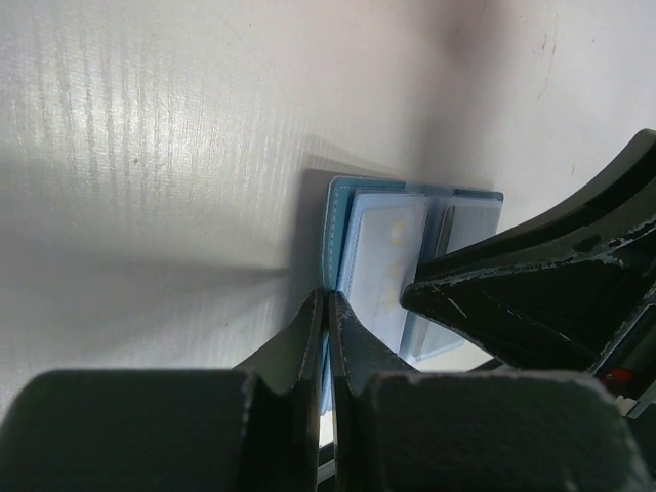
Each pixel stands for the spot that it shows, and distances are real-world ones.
The spot at (x=240, y=86) lies at a distance from the spot at (x=128, y=394) of about 10.9 cm.
Between the spot at (x=132, y=25) and the spot at (x=236, y=326), the more distant from the lens is the spot at (x=236, y=326).
The spot at (x=54, y=45) has a depth from the camera of 8.9 cm.
Checking the spot at (x=596, y=292) against the spot at (x=624, y=130), the farther from the camera turns out to be the spot at (x=624, y=130).
Between the spot at (x=240, y=86) and the spot at (x=128, y=394), the lens is nearest to the spot at (x=128, y=394).
As the crow flies, the spot at (x=54, y=45) to the spot at (x=236, y=326) is 9.8 cm.
